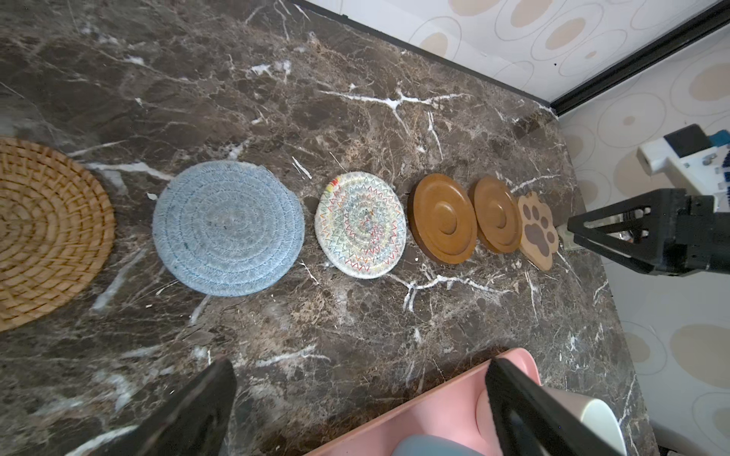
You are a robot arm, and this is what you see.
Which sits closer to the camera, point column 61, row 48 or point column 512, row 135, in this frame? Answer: Point column 61, row 48.
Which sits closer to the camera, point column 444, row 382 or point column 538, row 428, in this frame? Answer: Point column 538, row 428.
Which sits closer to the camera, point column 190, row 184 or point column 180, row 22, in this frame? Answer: Point column 190, row 184.
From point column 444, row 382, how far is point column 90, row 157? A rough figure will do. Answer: 35 cm.
